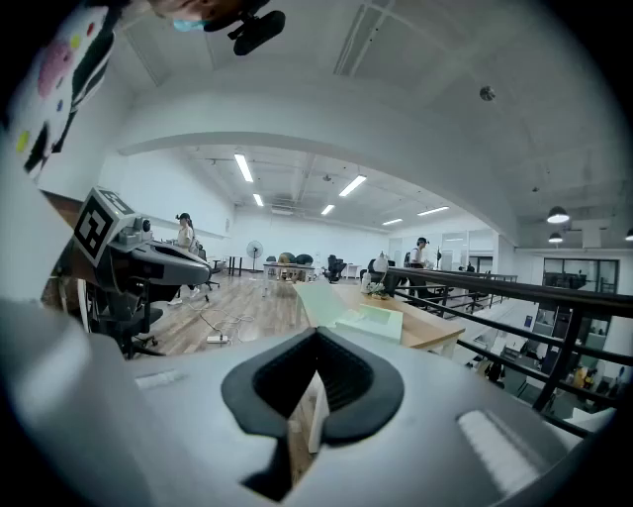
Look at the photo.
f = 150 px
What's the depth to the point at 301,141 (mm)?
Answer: 1288 millimetres
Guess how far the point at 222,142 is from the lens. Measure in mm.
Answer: 1229 millimetres
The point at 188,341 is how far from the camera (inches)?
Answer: 47.4 inches
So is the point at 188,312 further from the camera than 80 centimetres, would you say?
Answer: yes
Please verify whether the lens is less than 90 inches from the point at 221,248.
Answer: no
